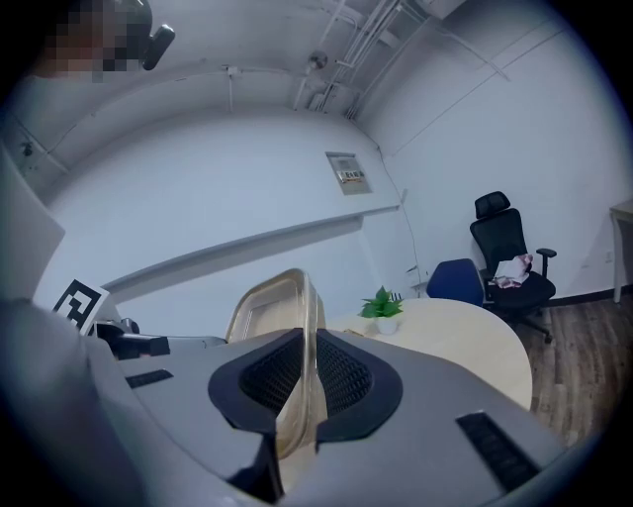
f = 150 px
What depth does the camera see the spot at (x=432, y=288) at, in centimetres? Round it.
90
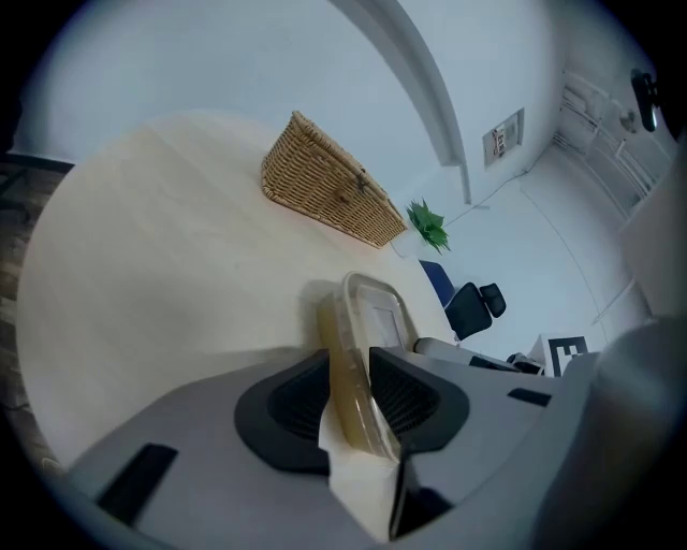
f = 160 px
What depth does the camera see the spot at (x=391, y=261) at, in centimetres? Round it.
41
